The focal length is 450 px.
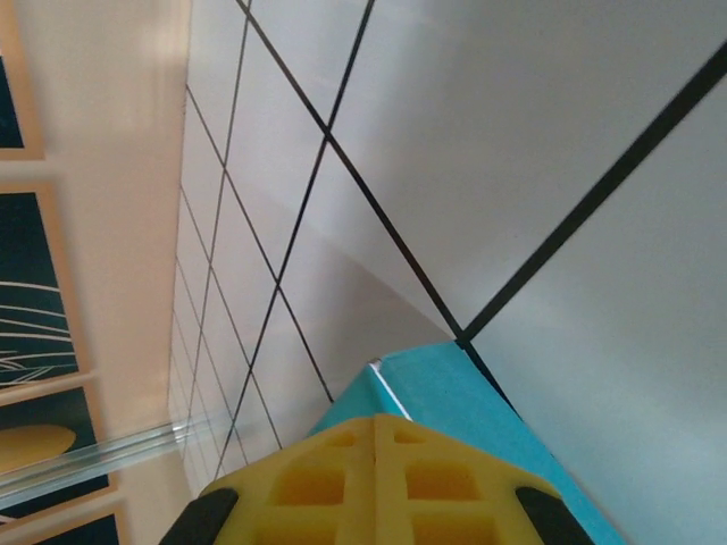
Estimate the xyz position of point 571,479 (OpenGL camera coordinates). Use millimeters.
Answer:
(52, -50, -110)

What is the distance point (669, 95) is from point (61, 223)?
1.466ft

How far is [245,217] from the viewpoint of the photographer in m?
0.28

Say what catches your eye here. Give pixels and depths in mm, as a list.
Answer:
- turquoise box wall (477, 397): 121 mm

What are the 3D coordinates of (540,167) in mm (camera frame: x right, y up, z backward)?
(41, 25, -104)

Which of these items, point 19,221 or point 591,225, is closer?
point 591,225

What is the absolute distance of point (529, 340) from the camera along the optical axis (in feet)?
0.37

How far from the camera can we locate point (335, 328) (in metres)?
0.20

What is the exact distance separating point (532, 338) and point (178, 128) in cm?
35.1

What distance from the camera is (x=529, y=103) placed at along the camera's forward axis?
0.339ft

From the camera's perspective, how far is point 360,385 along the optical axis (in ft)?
0.41

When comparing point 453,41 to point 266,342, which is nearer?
point 453,41

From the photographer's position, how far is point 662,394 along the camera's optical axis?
0.09 m

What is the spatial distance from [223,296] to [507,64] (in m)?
0.29

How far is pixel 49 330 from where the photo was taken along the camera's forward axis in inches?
19.37

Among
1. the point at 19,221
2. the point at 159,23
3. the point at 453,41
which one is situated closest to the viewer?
the point at 453,41

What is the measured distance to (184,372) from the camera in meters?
0.56

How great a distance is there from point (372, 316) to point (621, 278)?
9.8 cm
